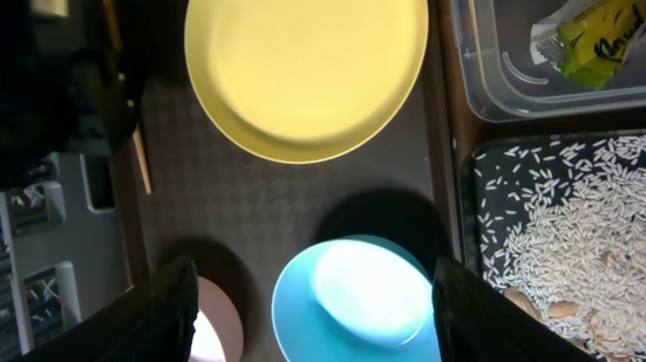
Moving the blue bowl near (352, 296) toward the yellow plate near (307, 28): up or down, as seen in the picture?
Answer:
up
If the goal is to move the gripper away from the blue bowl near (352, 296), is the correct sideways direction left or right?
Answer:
left
